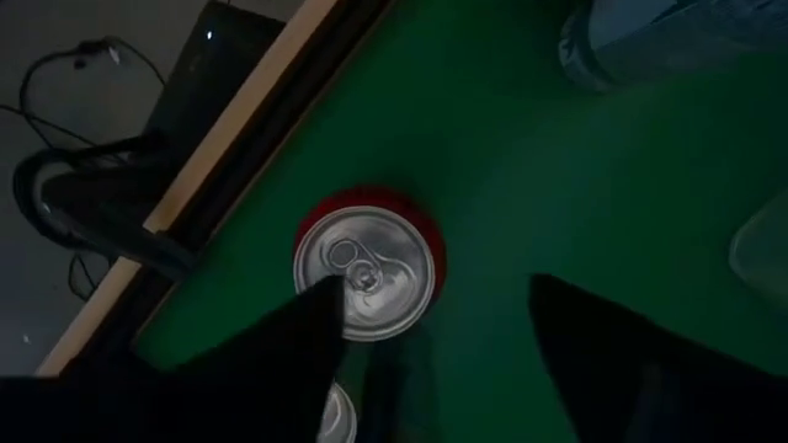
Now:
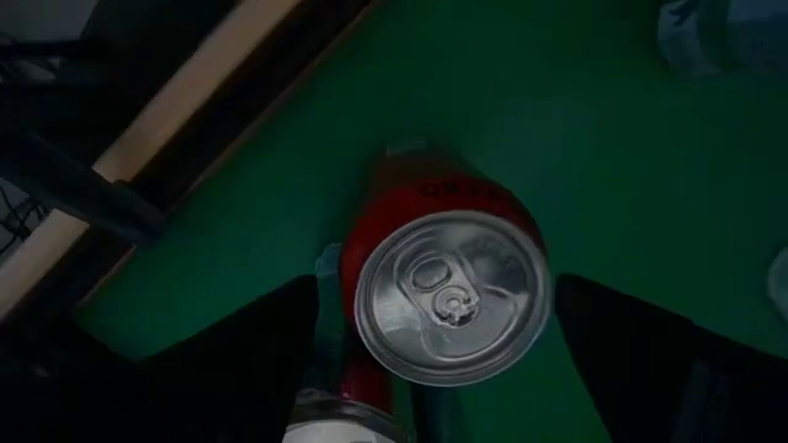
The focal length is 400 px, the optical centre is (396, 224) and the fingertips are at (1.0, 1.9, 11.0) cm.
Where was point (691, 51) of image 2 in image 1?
[585, 75]
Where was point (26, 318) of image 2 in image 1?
[97, 349]
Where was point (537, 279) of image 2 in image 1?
[423, 252]
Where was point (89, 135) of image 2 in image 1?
[141, 204]
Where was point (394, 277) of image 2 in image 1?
[321, 259]
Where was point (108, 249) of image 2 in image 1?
[156, 287]
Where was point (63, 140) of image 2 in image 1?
[124, 208]
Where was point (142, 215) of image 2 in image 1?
[177, 256]
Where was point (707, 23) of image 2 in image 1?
[584, 52]
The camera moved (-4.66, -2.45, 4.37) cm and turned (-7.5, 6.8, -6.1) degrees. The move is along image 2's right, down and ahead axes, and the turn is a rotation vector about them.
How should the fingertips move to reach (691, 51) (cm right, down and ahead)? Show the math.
Same point in image 1: (585, 75)
Lens distortion: small
Corrected for the turn = (585, 75) rotated by (7.5, -6.8, 6.1) degrees = (556, 41)
Disparity in x = 556 - 691 = -135 px
Pixels from centre = 556 - 396 = 160 px
Depth = (focal length * move right - pixels from centre * move ahead) / disparity = (400 * (-4.66) - 160 * 4.37) / (-135) = (-1864 - 699.2) / (-135) = -2563.2 / (-135) = 19.0 cm
Right of the camera: about 14.2 cm
Down from the camera: about -8.4 cm
Offset = (right, down, depth) - fingertips = (14.2, -8.4, 19.0) - (1.0, 1.9, 11.0) = (13.2, -10.3, 8.0) cm
Is that point where the fingertips would close? no
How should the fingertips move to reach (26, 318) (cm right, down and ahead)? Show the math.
Same point in image 1: (97, 349)
Lens distortion: small
Corrected for the turn = (97, 349) rotated by (7.5, -6.8, 6.1) degrees = (16, 266)
Disparity in y = 266 - 318 = -52 px
Pixels from centre = 266 - 224 = 42 px
Depth = (focal length * move down - pixels from centre * move ahead) / disparity = (400 * (-2.45) - 42 * 4.37) / (-52) = (-980 - 183.54) / (-52) = -1163.54 / (-52) = 22.4 cm
Right of the camera: about -21.0 cm
Down from the camera: about 5.3 cm
Offset = (right, down, depth) - fingertips = (-21.0, 5.3, 22.4) - (1.0, 1.9, 11.0) = (-22.0, 3.4, 11.4) cm
Is that point where the fingertips would close? no
